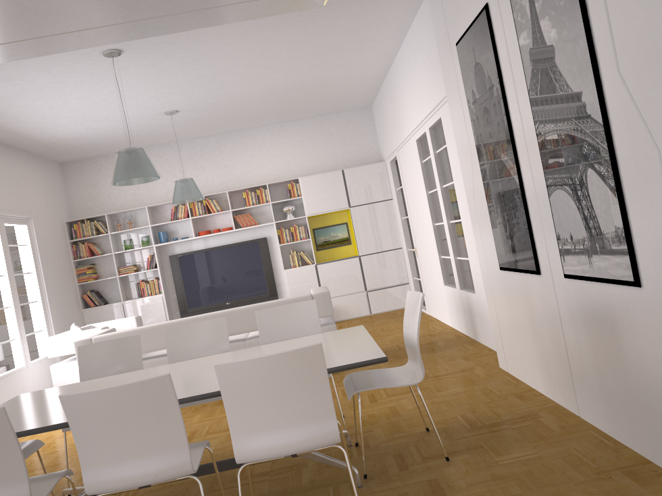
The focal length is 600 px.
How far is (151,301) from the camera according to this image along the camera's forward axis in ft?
32.2

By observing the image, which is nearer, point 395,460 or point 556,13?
point 556,13

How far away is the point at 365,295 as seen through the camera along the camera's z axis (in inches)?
393

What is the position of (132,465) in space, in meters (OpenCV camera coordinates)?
(-0.86, 0.94, 2.61)

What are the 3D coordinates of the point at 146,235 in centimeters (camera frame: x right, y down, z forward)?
(-311, -22, 1010)

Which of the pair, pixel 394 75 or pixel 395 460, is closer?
pixel 395 460

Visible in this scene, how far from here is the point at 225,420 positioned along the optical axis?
520cm

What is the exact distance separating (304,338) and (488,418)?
132cm

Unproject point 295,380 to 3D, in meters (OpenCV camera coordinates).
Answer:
(-0.15, 0.57, 2.61)

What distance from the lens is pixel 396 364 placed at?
6028 mm

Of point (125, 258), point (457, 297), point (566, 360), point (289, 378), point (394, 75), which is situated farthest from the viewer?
point (125, 258)

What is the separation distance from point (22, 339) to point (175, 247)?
9.92ft

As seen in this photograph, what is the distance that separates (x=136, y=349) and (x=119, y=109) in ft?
13.6

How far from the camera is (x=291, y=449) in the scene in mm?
2634

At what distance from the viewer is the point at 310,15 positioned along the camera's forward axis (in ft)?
18.7

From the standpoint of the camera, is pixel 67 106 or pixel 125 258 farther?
pixel 125 258

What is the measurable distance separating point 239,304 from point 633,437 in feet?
25.3

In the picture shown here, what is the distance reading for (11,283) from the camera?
7668 millimetres

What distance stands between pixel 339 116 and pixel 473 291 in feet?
16.6

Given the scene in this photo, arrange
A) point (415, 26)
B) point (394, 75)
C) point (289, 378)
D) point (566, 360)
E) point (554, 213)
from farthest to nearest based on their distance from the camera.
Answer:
point (394, 75) → point (415, 26) → point (566, 360) → point (554, 213) → point (289, 378)

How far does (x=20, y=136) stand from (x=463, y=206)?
5917mm

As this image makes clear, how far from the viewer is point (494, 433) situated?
3676mm

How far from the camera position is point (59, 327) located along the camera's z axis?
8.84 meters
